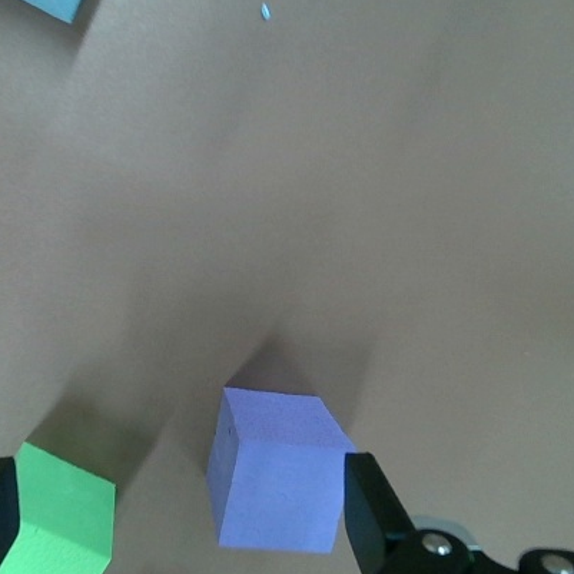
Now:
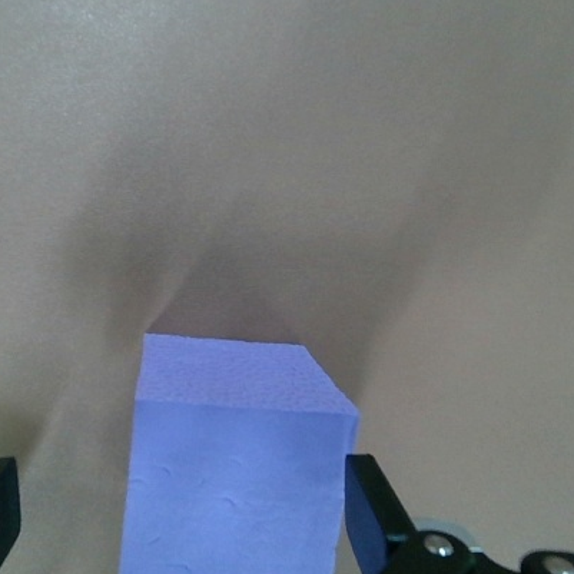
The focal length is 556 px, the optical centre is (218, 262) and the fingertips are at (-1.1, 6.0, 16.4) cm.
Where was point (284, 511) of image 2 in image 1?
[312, 500]
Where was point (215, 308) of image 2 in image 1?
[266, 372]
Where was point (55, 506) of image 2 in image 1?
[163, 491]
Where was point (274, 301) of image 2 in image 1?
[302, 368]
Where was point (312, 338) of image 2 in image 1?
[324, 391]
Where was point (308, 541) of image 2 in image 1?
[322, 517]
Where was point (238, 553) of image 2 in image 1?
[286, 522]
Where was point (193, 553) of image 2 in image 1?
[262, 522]
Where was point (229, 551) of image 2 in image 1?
[281, 521]
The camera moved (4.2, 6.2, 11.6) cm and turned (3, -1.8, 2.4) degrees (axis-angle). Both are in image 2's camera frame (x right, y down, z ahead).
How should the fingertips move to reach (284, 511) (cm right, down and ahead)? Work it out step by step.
In image 1: (312, 500)
Lens distortion: small
With the camera's turn undone = (312, 500) rotated by (-3, 1.8, -2.4) degrees = (343, 532)
Shift in x = 343 - 284 = 59 px
Pixels from centre = 343 - 218 = 125 px
Depth = (focal length * move right - pixels from centre * move ahead) / shift = (556 * 4.2 - 125 * 11.6) / 59 = (2335.2 - 1450) / 59 = 885.2 / 59 = 15.0 cm
Right of the camera = (x - centre x) * depth / focal length = (284 - 218) * 15.0 / 556 = 1.8 cm
Down from the camera = (y - centre y) * depth / focal length = (511 - 262) * 15.0 / 556 = 6.7 cm
Offset = (right, down, depth) - fingertips = (1.8, 6.7, 15.0) - (-1.1, 6.0, 16.4) = (2.9, 0.7, -1.4) cm
Between the fingers? maybe
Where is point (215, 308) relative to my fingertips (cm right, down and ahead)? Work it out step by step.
In image 1: (266, 372)
Lens distortion: small
With the camera's turn undone = (266, 372) rotated by (-3, 1.8, -2.4) degrees = (290, 400)
Shift in y = 400 - 308 = 92 px
Pixels from centre = 400 - 262 = 138 px
Depth = (focal length * move down - pixels from centre * move ahead) / shift = (556 * 6.2 - 138 * 11.6) / 92 = (3447.2 - 1600.8) / 92 = 1846.4 / 92 = 20.1 cm
Right of the camera = (x - centre x) * depth / focal length = (215 - 218) * 20.1 / 556 = -0.1 cm
Down from the camera = (y - centre y) * depth / focal length = (308 - 262) * 20.1 / 556 = 1.7 cm
Offset = (right, down, depth) - fingertips = (-0.1, 1.7, 20.1) - (-1.1, 6.0, 16.4) = (1.0, -4.3, 3.7) cm
Between the fingers? no
